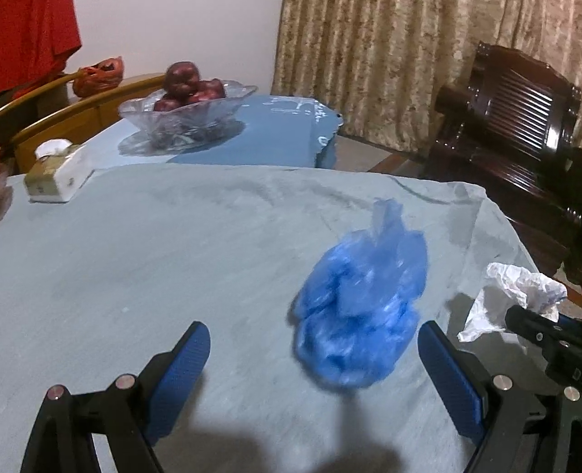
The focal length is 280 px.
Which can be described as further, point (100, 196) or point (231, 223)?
point (100, 196)

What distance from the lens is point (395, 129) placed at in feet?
6.035

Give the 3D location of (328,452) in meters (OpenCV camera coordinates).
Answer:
(0.018, 0.119, 0.120)

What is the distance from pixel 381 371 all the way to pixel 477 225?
21.5 centimetres

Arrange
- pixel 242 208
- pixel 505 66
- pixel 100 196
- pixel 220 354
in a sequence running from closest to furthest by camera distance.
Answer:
pixel 220 354 → pixel 242 208 → pixel 100 196 → pixel 505 66

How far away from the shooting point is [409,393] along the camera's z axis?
0.147 meters

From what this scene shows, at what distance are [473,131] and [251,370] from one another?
1.663 metres

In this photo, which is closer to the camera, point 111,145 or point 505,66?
point 111,145

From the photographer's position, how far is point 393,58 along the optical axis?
5.158ft

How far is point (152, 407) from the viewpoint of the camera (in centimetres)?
6.2

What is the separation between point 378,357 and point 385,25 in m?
2.112

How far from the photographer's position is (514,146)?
1.136 meters

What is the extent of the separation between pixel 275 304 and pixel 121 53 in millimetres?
1649

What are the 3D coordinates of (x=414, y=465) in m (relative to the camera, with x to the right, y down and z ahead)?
(0.068, 0.131, 0.108)

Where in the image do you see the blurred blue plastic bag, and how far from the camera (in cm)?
(358, 308), 14.7 cm

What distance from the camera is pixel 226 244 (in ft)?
0.828

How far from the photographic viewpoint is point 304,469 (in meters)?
0.113

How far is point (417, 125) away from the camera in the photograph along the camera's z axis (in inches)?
67.92
